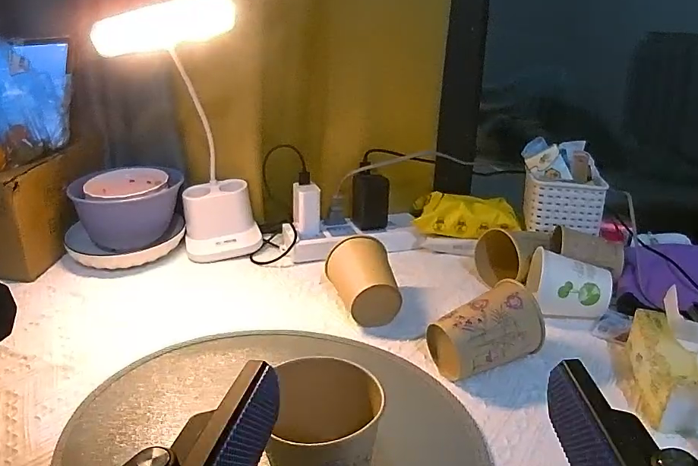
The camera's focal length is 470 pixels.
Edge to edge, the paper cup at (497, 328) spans 0.06 m.
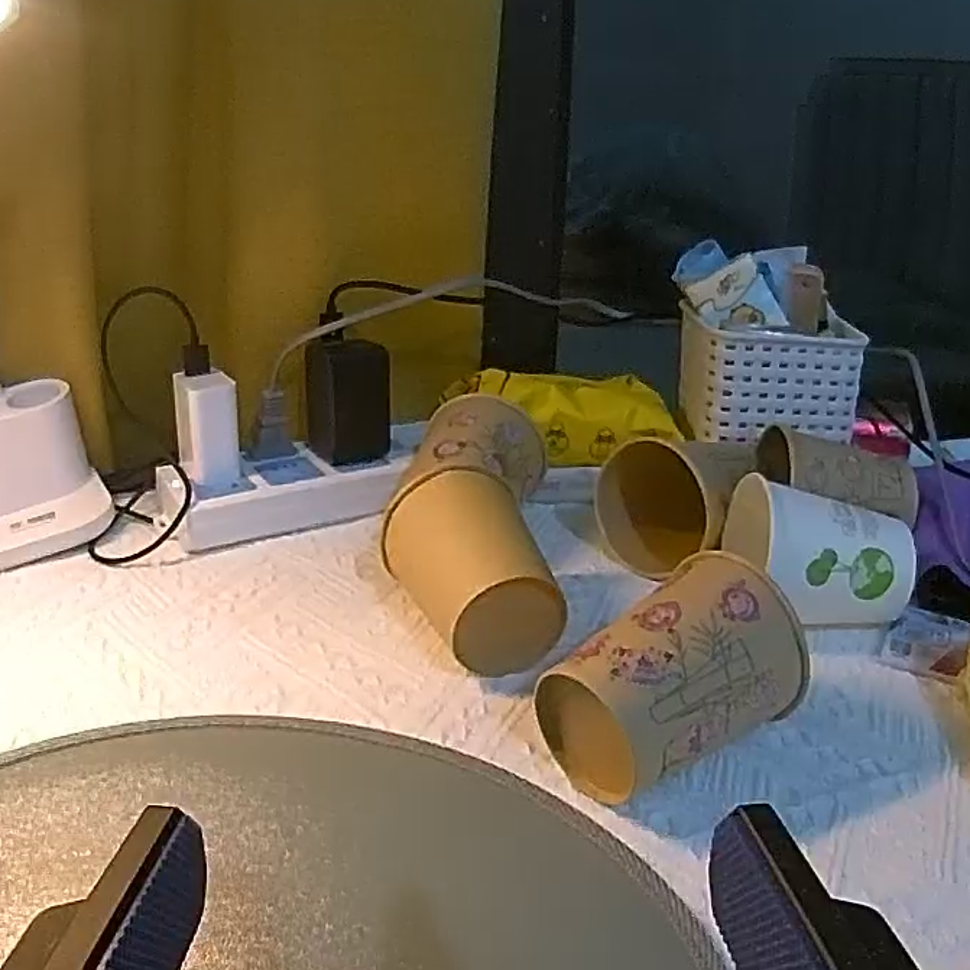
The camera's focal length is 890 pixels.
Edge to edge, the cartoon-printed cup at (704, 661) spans 0.06 m.
